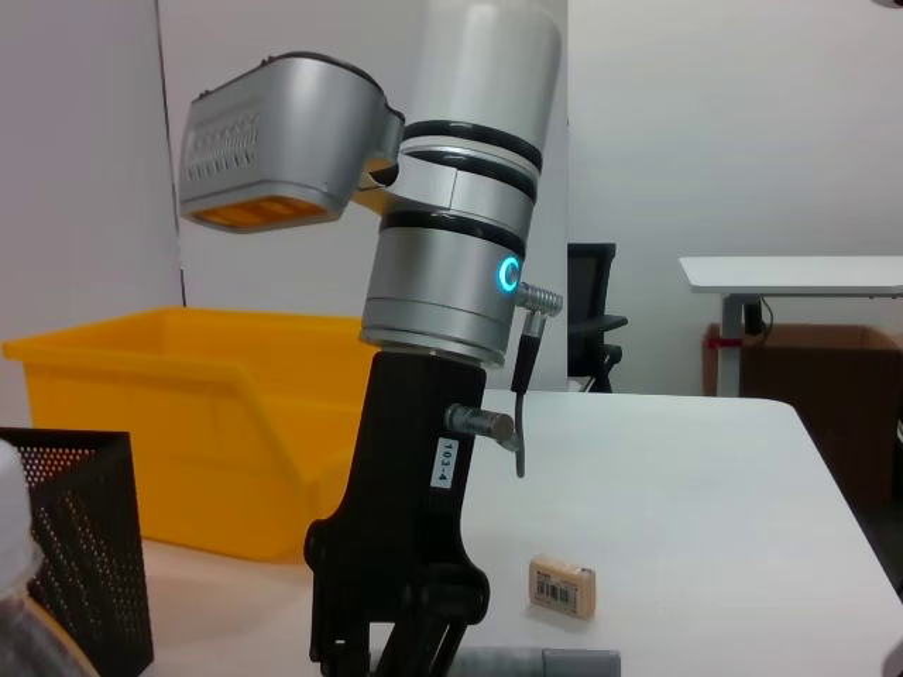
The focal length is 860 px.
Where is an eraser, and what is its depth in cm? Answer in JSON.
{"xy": [562, 586], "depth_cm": 42.3}
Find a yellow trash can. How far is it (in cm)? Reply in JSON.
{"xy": [236, 405], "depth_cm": 45.8}
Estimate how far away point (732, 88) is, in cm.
253.7
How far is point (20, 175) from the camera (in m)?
0.666
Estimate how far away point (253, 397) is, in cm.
45.0
